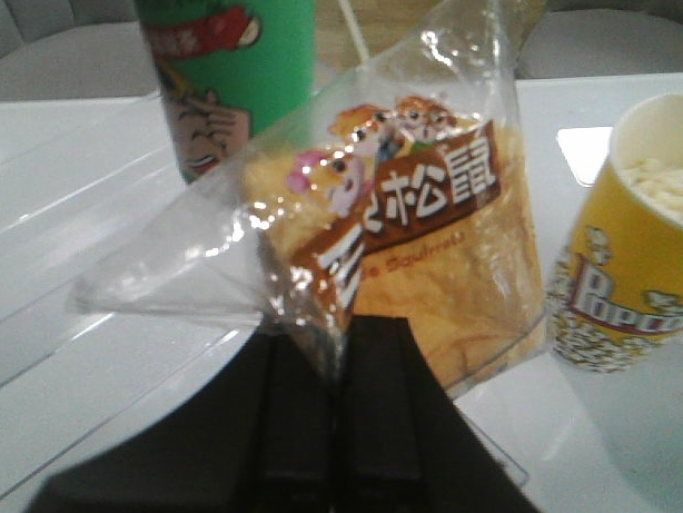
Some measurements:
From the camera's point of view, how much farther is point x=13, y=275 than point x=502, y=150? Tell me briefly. Point x=13, y=275 is farther by 31.5 centimeters.
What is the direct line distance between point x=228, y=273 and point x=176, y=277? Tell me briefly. The distance is about 1.6 centimeters.
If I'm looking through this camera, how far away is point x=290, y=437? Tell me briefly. Roughly 8.0 centimeters.
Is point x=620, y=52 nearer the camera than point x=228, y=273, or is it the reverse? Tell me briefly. Point x=228, y=273, I think.
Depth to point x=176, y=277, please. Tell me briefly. It's 12.8 centimeters away.
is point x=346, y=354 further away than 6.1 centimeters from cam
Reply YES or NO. YES.
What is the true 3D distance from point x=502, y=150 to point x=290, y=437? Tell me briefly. 9.7 centimeters
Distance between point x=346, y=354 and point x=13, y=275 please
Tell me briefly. Best guess: 45.0 centimeters.
